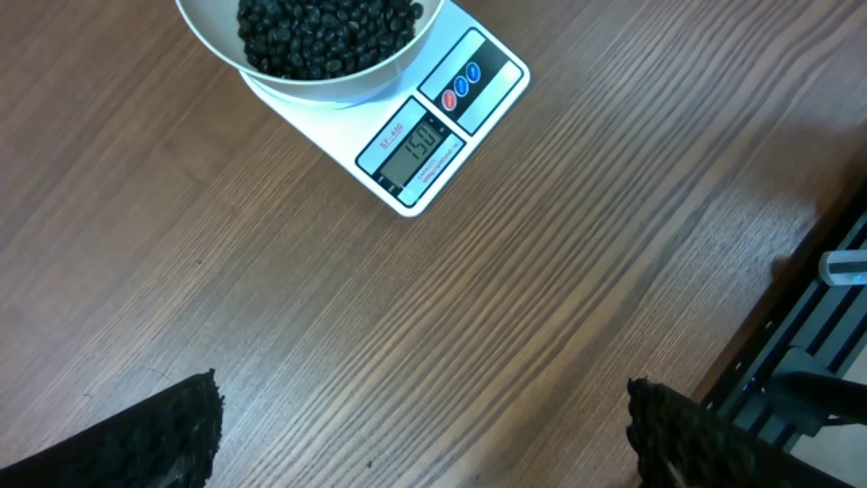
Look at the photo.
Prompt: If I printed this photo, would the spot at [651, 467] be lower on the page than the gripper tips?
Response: Yes.

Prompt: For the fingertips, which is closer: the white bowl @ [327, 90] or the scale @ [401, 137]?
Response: The white bowl.

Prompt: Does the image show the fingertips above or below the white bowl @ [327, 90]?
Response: Below.

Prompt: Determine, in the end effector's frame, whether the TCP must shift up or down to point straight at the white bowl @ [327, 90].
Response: Up.

